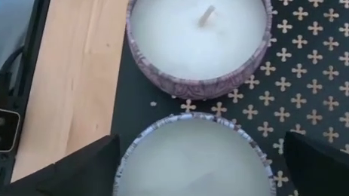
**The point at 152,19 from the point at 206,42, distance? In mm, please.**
26 mm.

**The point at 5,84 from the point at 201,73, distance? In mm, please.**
249 mm.

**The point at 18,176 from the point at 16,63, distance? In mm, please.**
126 mm.

